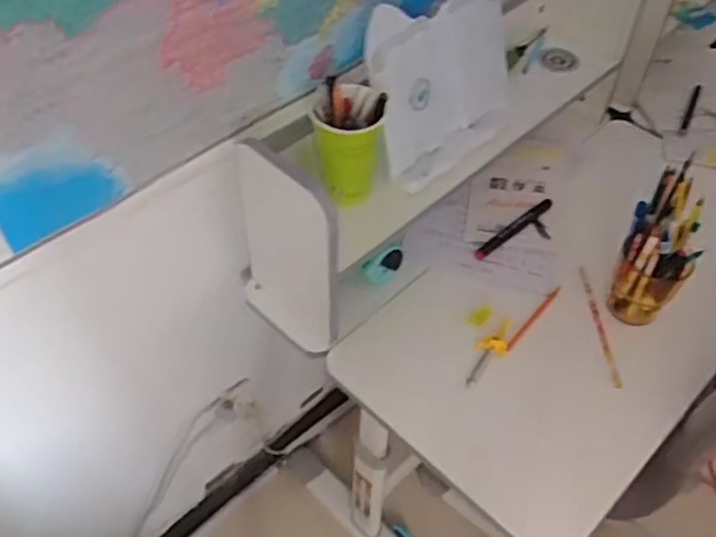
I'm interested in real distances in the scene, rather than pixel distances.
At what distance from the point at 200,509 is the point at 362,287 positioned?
64.4 cm

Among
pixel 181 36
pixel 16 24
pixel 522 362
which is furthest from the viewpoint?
pixel 522 362

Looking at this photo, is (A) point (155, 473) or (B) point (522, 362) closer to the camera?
(B) point (522, 362)

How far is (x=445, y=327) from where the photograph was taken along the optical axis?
2.963ft

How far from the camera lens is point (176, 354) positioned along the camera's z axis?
1132mm

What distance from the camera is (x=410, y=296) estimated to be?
36.37 inches

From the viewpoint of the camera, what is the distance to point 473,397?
84.8 centimetres

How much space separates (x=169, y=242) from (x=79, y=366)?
25.7 cm

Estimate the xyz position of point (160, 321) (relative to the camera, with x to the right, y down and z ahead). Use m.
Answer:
(-0.304, 0.082, 1.086)

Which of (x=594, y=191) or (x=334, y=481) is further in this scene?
(x=334, y=481)

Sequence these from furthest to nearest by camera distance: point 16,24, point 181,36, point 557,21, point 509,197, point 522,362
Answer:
point 557,21, point 509,197, point 522,362, point 181,36, point 16,24

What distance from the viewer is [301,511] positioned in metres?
1.342

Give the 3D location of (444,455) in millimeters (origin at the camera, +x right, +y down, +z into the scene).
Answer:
(97, 210, 798)

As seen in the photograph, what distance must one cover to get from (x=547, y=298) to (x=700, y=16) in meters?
0.672

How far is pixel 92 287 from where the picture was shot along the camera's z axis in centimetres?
100.6

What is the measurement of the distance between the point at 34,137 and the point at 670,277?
2.293 feet

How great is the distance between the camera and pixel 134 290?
103.6 cm

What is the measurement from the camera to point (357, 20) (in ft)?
2.772

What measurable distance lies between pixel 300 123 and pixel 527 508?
19.46 inches

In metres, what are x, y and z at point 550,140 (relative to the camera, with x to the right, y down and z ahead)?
(0.296, -0.197, 1.094)

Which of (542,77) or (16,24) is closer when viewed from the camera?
(16,24)

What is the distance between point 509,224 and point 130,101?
0.548m

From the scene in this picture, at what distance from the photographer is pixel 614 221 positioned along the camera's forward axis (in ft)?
3.415
